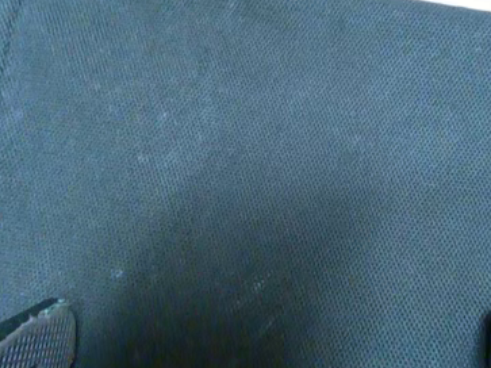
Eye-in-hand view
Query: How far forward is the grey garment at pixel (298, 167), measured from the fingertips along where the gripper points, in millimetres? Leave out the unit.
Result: 30
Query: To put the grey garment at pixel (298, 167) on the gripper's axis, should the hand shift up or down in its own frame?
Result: up
